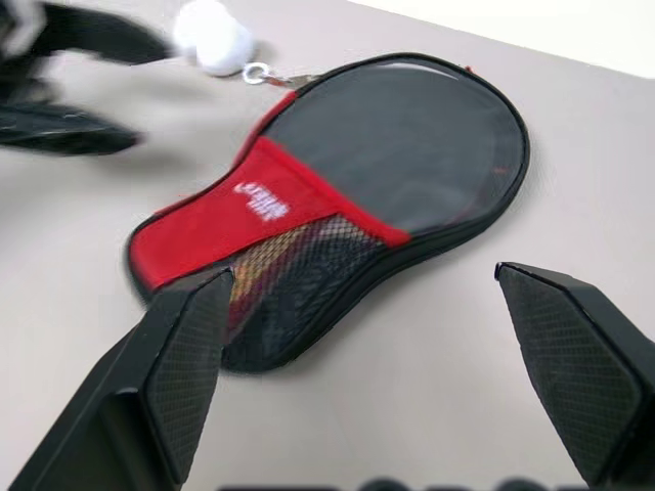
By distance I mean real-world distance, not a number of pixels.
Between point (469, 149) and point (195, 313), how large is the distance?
0.839ft

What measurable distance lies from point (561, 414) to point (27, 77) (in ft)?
0.970

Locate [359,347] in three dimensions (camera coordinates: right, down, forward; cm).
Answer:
(2.0, 5.4, 21.4)

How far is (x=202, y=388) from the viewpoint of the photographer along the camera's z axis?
8.0 centimetres

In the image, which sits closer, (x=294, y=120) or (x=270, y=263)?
(x=270, y=263)

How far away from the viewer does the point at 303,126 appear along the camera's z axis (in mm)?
296

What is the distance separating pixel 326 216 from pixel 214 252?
0.218 ft

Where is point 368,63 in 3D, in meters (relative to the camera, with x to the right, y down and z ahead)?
(0.039, -0.153, 0.339)

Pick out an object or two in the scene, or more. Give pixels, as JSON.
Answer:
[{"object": "mesh pocket", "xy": [307, 281]}, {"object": "metal ring", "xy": [247, 77]}, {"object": "table tennis paddle", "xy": [264, 274]}]

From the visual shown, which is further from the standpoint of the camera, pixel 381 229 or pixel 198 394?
pixel 381 229

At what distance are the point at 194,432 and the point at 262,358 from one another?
13.3cm

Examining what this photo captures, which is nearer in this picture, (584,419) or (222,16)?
(584,419)

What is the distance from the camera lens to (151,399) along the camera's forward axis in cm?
5.9

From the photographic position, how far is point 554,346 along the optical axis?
0.079 meters

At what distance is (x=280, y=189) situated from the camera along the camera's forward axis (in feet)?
0.815

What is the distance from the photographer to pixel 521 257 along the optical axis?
24.0 centimetres

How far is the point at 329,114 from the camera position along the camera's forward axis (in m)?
0.304

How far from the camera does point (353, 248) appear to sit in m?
0.223
